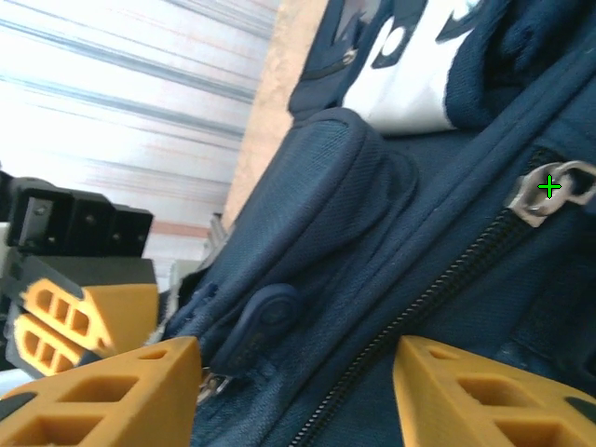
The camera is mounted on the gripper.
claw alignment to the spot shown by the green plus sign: right: 53 mm, up: 46 mm
